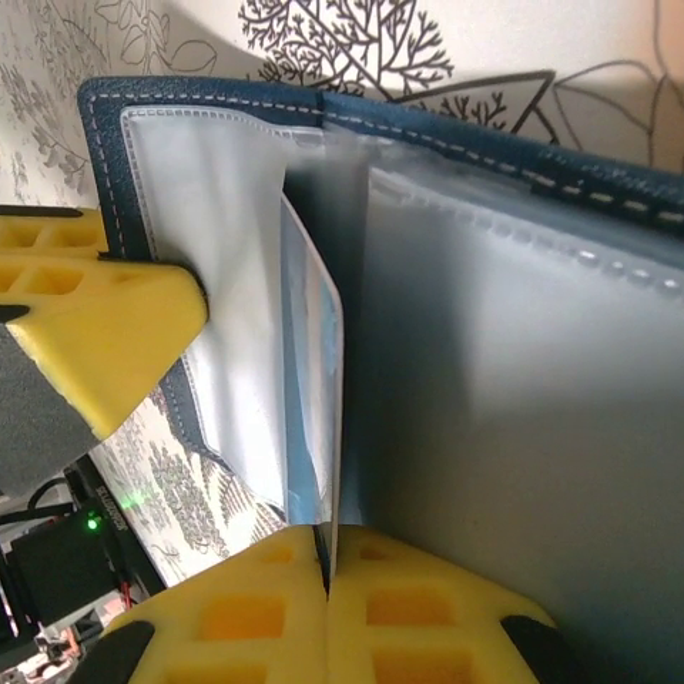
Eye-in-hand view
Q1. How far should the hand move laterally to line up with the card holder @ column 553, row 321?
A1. Right: 2.4cm

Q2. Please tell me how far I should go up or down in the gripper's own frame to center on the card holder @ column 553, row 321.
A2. Up: 4.8cm

